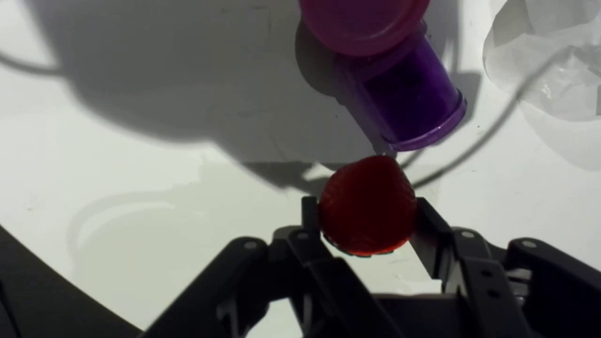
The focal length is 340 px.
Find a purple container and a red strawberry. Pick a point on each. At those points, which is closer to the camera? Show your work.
Purple container: pixel (412, 101), depth ≈ 16.3 cm
Red strawberry: pixel (368, 203), depth ≈ 14.3 cm
Comparison: 14.3 < 16.3
Closer to the camera: red strawberry
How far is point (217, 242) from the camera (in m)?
0.240
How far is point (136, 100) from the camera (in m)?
0.190
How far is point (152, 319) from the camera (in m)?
0.267
